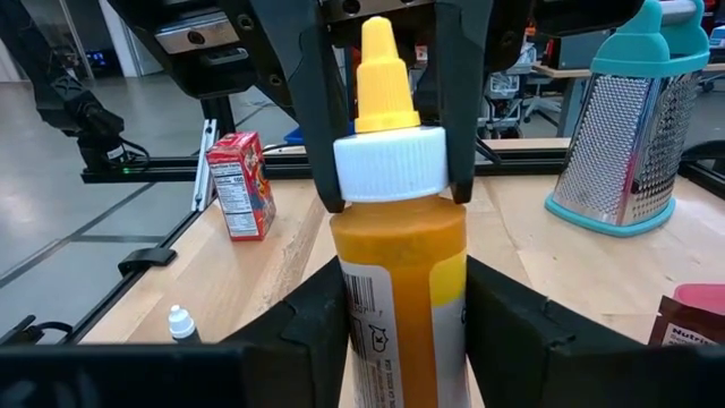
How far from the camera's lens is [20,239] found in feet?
7.016

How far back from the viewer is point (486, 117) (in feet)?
7.091

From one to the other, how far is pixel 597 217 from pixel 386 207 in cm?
45.1

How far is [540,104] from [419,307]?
4.035 m

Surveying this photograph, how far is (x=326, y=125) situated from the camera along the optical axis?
0.093 meters

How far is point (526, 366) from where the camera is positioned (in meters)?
0.065

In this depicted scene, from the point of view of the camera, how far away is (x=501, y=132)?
2.174 metres

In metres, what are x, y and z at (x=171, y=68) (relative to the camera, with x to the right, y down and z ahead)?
(-0.077, -0.055, 0.146)

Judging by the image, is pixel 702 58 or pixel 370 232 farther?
pixel 702 58

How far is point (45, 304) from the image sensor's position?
162.6cm

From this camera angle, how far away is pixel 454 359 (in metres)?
0.088

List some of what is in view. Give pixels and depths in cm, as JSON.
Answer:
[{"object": "yellow squeeze bottle", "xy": [399, 282], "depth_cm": 8.1}]

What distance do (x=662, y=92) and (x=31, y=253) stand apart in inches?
107.65

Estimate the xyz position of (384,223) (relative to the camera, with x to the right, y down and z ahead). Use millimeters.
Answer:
(5, 4, 81)

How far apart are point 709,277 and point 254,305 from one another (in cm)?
45.1

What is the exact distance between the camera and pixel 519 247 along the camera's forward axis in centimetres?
41.9

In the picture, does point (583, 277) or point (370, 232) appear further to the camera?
point (583, 277)

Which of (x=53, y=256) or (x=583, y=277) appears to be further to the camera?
(x=53, y=256)
